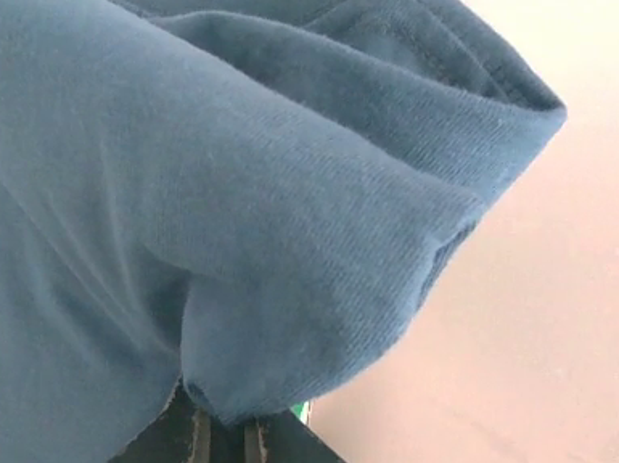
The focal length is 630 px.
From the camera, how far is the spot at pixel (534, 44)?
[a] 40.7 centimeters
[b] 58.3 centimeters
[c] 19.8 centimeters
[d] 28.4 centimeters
a

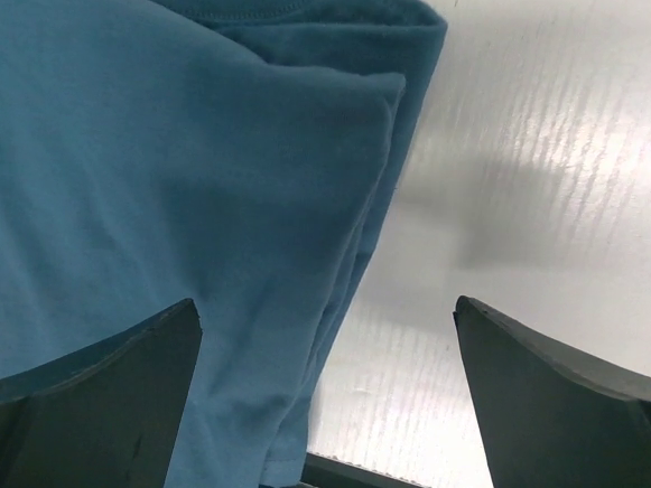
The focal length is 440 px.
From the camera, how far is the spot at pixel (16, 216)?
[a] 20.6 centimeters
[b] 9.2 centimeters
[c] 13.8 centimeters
a

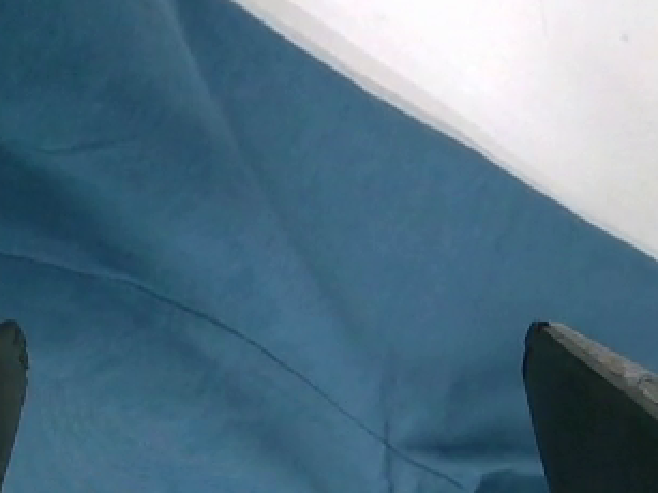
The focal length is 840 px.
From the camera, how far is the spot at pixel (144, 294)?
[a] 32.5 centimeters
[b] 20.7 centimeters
b

